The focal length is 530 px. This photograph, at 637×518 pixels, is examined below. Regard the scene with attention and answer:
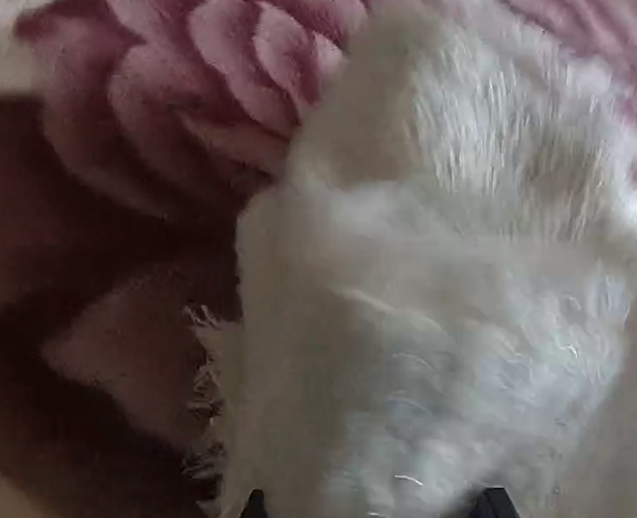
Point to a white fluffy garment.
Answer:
(498, 263)

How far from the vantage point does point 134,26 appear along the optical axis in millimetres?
245

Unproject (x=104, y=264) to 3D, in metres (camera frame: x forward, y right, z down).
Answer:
(0.192, -0.084, -0.001)

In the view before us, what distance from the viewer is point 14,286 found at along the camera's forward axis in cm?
17.6

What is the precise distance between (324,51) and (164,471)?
23.1cm

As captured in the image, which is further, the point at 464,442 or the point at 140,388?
the point at 140,388

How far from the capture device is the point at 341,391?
114mm

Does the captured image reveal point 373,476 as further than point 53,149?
No

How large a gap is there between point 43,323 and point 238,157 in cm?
11.1

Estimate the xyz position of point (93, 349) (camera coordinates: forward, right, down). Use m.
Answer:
(0.177, -0.084, 0.030)

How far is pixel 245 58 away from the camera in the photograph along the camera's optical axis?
0.259 metres

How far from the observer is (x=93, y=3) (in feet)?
0.800

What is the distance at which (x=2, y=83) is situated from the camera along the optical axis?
0.209 meters

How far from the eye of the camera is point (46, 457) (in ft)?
0.510

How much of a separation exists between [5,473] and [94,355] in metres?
0.055

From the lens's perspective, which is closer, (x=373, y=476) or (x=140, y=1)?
(x=373, y=476)

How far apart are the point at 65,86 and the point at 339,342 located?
0.631ft

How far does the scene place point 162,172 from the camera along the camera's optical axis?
0.216 metres
